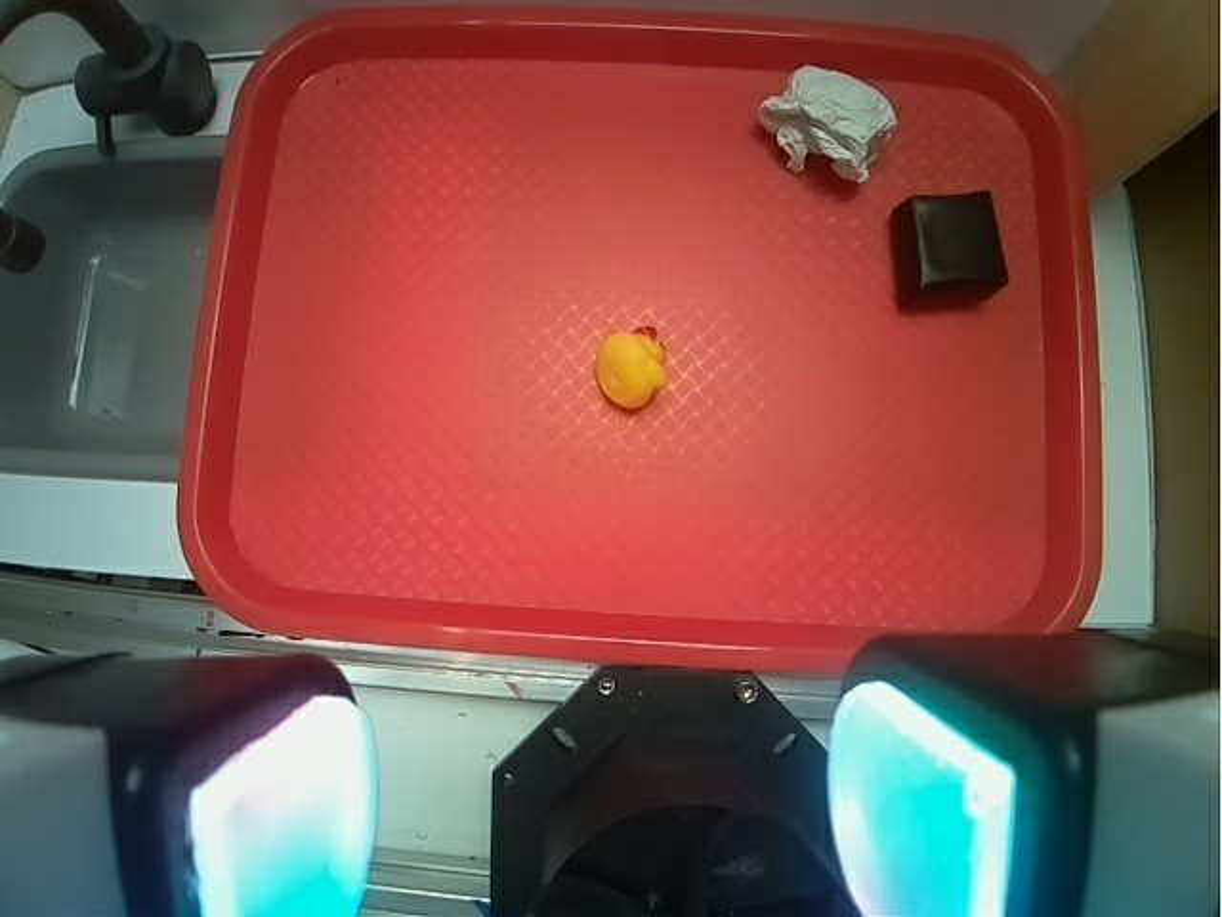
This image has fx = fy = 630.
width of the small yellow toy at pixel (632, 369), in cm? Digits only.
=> 3.5
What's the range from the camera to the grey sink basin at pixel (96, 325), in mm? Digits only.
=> 356
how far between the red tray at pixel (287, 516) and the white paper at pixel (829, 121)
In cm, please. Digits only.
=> 33.9
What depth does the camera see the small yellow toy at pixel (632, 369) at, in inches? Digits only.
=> 12.1
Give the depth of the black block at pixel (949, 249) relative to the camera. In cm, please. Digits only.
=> 30.1
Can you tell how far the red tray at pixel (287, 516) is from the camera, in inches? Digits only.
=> 12.6
